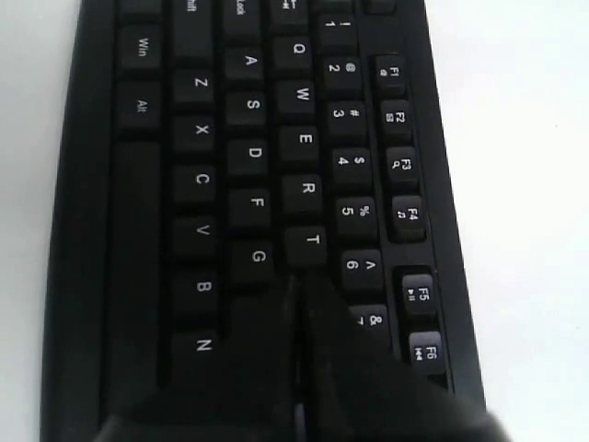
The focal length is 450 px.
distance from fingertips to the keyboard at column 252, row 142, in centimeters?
About 7.4 cm straight-line.
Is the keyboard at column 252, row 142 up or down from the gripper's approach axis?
It's up.
